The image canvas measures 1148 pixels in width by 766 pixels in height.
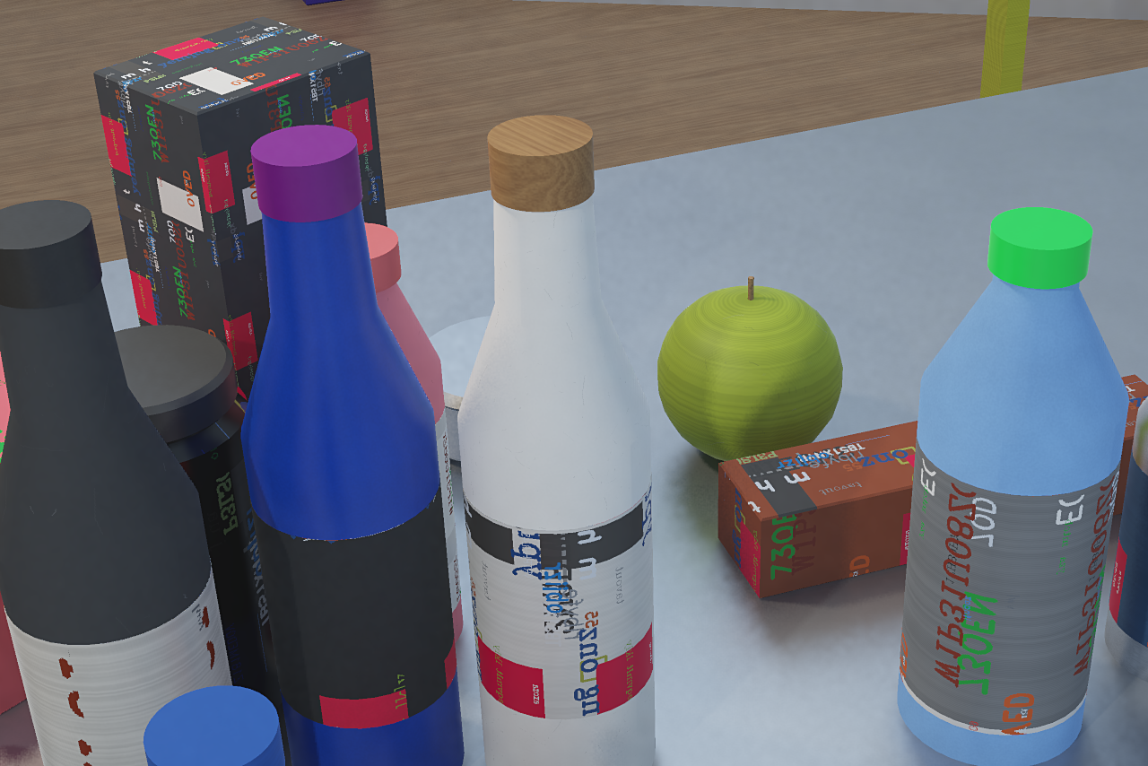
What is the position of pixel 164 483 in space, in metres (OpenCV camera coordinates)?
(-0.115, 0.028, 0.494)

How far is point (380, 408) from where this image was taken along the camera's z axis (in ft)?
1.715

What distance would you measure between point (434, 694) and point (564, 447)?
0.364 feet

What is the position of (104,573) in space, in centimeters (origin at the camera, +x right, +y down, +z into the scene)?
(-12.9, 5.2, 48.3)

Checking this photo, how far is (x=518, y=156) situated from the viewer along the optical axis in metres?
0.488

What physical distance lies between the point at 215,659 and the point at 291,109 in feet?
0.643

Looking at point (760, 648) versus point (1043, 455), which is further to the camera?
point (760, 648)

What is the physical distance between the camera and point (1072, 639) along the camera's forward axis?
0.579m

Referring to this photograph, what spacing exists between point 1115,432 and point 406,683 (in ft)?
0.777

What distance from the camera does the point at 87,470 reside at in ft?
1.565

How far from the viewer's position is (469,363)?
0.783m

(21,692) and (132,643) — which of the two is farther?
(21,692)

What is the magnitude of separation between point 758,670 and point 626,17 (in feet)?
9.883

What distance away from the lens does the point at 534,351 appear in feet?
1.689

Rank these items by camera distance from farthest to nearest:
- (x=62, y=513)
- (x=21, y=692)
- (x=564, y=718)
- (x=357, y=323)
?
(x=21, y=692) → (x=564, y=718) → (x=357, y=323) → (x=62, y=513)

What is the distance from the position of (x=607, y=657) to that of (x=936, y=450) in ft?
0.405

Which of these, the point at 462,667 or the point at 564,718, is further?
the point at 462,667

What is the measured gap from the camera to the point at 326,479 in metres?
0.521

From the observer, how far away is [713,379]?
72.7cm

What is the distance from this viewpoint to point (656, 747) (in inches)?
24.26

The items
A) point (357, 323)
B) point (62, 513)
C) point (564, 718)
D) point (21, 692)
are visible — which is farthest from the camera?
point (21, 692)

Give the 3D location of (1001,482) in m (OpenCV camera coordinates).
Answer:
(0.132, 0.031, 0.544)

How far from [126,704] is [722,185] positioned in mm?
596
